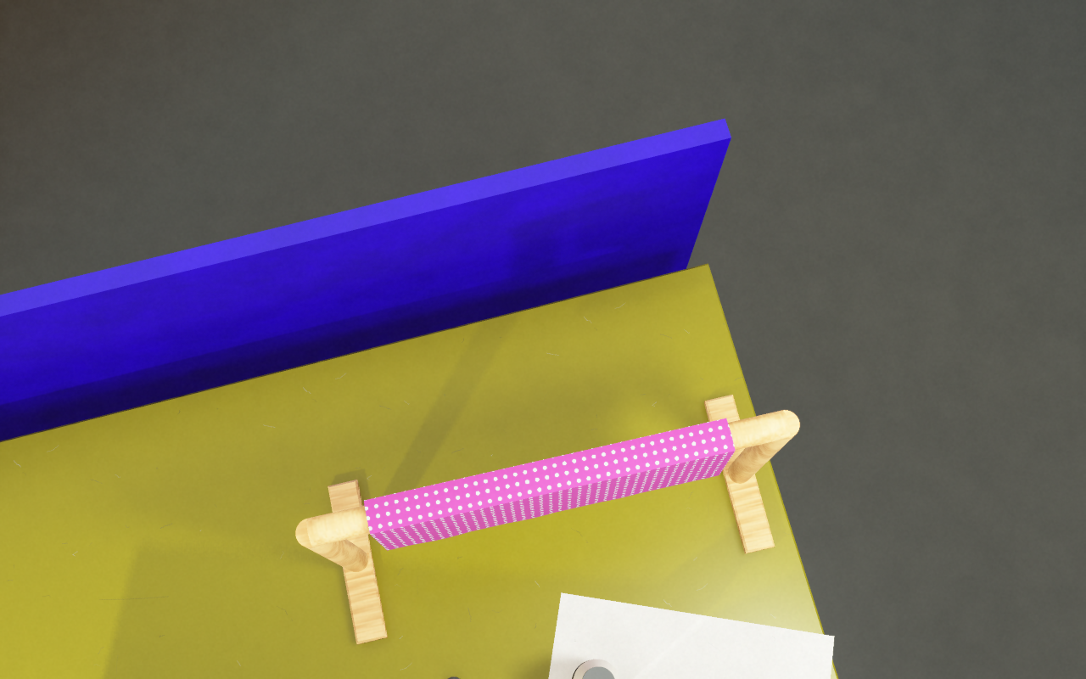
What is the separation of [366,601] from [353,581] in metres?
0.023

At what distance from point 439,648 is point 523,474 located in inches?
12.38

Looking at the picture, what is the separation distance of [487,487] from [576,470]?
7.3 cm

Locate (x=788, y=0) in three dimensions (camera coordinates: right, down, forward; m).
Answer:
(0.465, -0.642, 2.311)

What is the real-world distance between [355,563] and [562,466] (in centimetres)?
28.6

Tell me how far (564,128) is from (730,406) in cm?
109.6

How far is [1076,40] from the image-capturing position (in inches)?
90.04

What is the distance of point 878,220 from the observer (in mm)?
2193

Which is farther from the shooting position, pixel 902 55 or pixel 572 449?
pixel 902 55

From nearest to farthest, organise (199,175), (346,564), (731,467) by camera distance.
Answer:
(346,564), (731,467), (199,175)

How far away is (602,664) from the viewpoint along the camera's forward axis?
110.5 centimetres

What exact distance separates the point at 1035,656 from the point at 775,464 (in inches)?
20.31

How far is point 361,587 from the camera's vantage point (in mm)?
1210

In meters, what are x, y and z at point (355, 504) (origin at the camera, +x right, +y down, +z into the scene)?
(-0.190, 0.167, 1.232)

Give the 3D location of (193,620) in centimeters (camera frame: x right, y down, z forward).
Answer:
(-34.8, 27.9, 121.4)

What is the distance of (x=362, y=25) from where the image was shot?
2.300 metres

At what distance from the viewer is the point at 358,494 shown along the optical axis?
123.6 cm

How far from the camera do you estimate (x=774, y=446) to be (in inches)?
40.75

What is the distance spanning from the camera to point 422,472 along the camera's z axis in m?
1.253

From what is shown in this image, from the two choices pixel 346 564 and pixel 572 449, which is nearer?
pixel 346 564

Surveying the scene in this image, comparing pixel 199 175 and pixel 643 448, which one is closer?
pixel 643 448

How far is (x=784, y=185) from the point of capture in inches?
87.07

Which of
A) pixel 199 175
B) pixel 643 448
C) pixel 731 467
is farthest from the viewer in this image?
pixel 199 175
